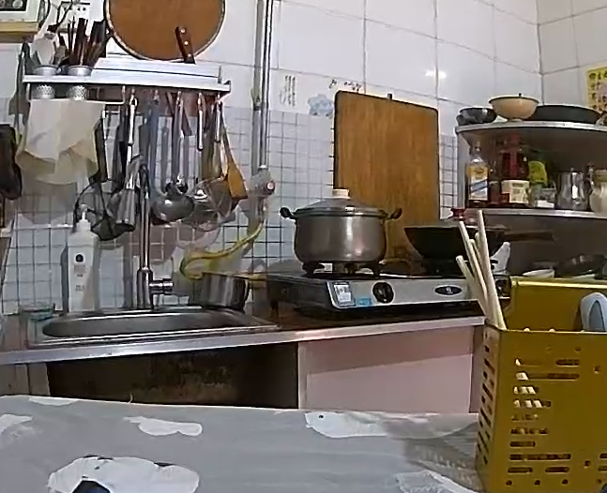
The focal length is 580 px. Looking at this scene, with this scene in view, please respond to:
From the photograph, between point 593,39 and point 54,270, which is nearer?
point 54,270

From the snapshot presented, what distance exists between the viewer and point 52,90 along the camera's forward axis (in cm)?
141.9

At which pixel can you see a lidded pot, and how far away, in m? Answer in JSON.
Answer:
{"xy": [341, 234], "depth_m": 1.481}

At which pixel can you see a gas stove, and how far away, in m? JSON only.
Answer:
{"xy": [382, 292], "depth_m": 1.376}

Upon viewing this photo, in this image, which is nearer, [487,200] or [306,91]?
[306,91]

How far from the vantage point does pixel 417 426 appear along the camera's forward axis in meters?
0.534

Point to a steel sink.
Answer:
(138,325)

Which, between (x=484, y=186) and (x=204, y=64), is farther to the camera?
(x=484, y=186)

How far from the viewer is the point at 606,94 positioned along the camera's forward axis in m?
2.102

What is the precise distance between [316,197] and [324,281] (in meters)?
0.587

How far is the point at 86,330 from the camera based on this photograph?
1239 mm

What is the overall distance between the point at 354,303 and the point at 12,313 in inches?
36.49

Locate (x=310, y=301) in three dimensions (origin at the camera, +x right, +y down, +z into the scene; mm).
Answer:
(16, 132, 1405)

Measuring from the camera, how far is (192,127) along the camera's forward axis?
1.648m

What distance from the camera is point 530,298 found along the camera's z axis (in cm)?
46.3

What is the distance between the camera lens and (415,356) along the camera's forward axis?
1409 millimetres

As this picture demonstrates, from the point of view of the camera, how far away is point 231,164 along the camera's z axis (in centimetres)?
168.8

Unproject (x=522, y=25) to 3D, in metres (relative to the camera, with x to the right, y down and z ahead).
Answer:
(0.957, -1.030, 2.371)

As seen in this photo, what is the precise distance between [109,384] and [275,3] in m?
1.322

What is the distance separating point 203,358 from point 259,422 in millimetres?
662
